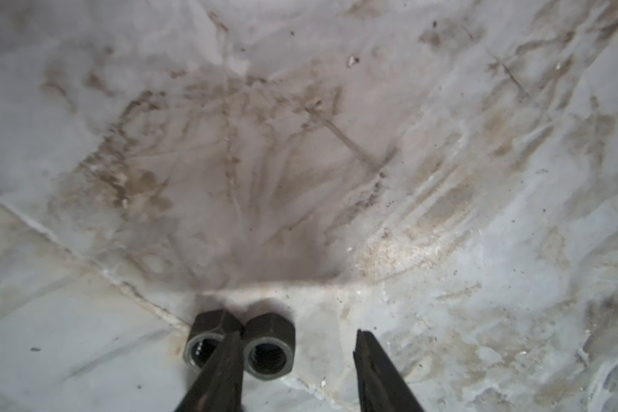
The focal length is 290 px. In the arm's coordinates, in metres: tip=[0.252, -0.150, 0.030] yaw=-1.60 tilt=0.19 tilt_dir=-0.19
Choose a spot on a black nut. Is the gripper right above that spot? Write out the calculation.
Black nut: pixel (268, 329)
Going straight down, the gripper lands at: (297, 303)
Offset right in the image ≈ -0.012 m
Offset up in the image ≈ -0.006 m
Image right, in the arm's axes = (cos(yaw), sin(yaw)) = (cos(-1.60), sin(-1.60)) = (-0.029, -1.000)
Image up, in the arm's axes = (-sin(yaw), cos(yaw)) = (1.000, -0.029)
Move = offset right × image right + offset up × image up = -0.012 × (-0.029, -1.000) + (-0.006) × (1.000, -0.029) = (-0.006, 0.012) m
Target = tip + move = (0.252, -0.150) + (-0.006, 0.012) = (0.246, -0.138) m
Length of the move = √((-0.006)² + 0.012²) = 0.013 m
Lined up (within 0.02 m)? 0.013 < 0.02, so yes
